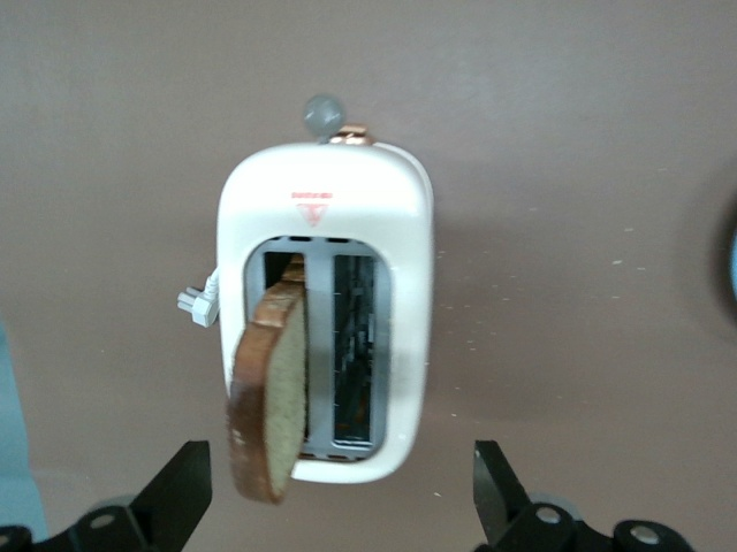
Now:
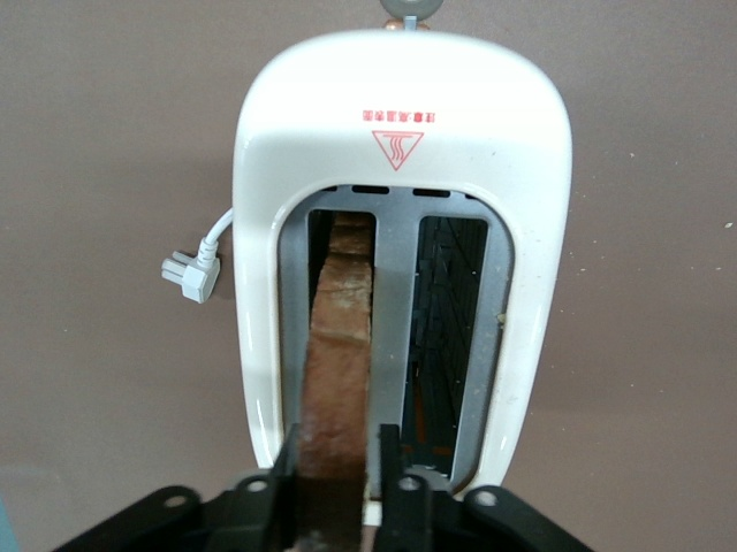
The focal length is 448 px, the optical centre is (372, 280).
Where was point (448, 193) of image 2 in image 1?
[347, 240]
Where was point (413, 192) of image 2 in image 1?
[327, 240]
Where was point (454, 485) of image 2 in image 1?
[373, 447]
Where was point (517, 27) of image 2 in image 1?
[436, 120]
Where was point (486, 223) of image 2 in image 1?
[372, 259]
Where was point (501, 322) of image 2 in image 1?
[390, 324]
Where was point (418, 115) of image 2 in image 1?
[324, 194]
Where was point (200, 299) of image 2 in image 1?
[206, 324]
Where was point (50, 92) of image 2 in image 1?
[104, 173]
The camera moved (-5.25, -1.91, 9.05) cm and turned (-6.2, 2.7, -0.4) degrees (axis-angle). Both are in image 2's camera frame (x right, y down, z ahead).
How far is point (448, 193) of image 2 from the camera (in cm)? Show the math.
Same point in image 1: (347, 240)
Lens distortion: small
Without the rotation = (347, 240) rotated by (6.2, -2.7, 0.4) degrees = (326, 190)
Shift in x = 326 - 448 = -122 px
Pixels from centre = 326 - 372 = -46 px
Depth = (focal length × move right - pixels from centre × move ahead) / shift = (448 × (-5.25) - (-46) × 9.05) / (-122) = (-2352 - (-416.3)) / (-122) = -1935.7 / (-122) = 15.9 cm
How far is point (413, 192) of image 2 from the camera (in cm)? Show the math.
Same point in image 1: (327, 240)
Lens distortion: small
Without the rotation = (327, 240) rotated by (6.2, -2.7, 0.4) degrees = (305, 190)
Shift in x = 305 - 413 = -108 px
Pixels from centre = 305 - 372 = -67 px
Depth = (focal length × move right - pixels from centre × move ahead) / shift = (448 × (-5.25) - (-67) × 9.05) / (-108) = (-2352 - (-606.35)) / (-108) = -1745.65 / (-108) = 16.2 cm
